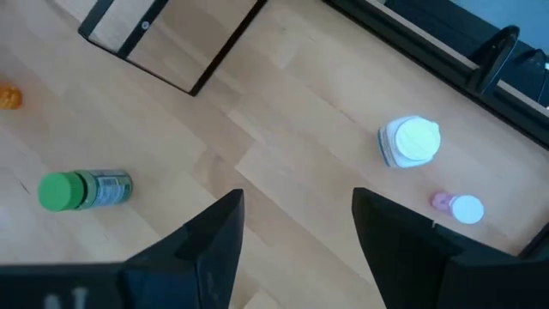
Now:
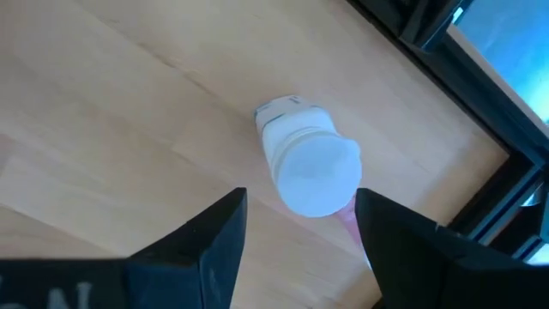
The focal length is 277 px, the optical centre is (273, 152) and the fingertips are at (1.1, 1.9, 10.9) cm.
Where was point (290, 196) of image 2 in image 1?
[402, 147]
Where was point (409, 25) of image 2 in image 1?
[471, 81]
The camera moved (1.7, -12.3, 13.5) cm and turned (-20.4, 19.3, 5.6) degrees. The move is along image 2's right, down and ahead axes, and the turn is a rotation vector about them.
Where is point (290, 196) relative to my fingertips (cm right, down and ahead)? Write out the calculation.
Same point in image 1: (402, 147)
Lens distortion: small
Corrected for the turn = (402, 147) rotated by (20.4, -19.3, -5.6) degrees = (299, 40)
Disparity in y = 40 − 196 = -156 px
Pixels from centre = 40 − 152 = -112 px
Depth = (focal length × move down − pixels from centre × move ahead) ÷ disparity = (277 × (-12.3) − (-112) × 13.5) ÷ (-156) = (-3407.1 − (-1512)) ÷ (-156) = -1895.1 ÷ (-156) = 12.1 cm
Right of the camera = (x − centre x) × depth ÷ focal length = (290 − 273) × 12.1 ÷ 277 = 0.7 cm
Down from the camera = (y − centre y) × depth ÷ focal length = (196 − 152) × 12.1 ÷ 277 = 1.9 cm
From the fingertips = (right, down, depth) − fingertips = (0.7, 1.9, 12.1) − (1.1, 1.9, 10.9) = (-0.4, 0.0, 1.2) cm
Between the fingers? maybe
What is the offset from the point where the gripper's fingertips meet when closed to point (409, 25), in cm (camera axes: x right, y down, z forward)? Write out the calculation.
Same point in image 1: (471, 81)
Lens distortion: small
Corrected for the turn = (471, 81) rotated by (20.4, -19.3, -5.6) degrees = (362, -33)
Disparity in y = -33 − 25 = -58 px
Pixels from centre = -33 − 152 = -185 px
Depth = (focal length × move down − pixels from centre × move ahead) ÷ disparity = (277 × (-12.3) − (-185) × 13.5) ÷ (-58) = (-3407.1 − (-2497.5)) ÷ (-58) = -909.6 ÷ (-58) = 15.7 cm
Right of the camera = (x − centre x) × depth ÷ focal length = (409 − 273) × 15.7 ÷ 277 = 7.7 cm
Down from the camera = (y − centre y) × depth ÷ focal length = (25 − 152) × 15.7 ÷ 277 = -7.2 cm
From the fingertips = (right, down, depth) − fingertips = (7.7, -7.2, 15.7) − (1.1, 1.9, 10.9) = (6.6, -9.1, 4.8) cm
Between the fingers? no
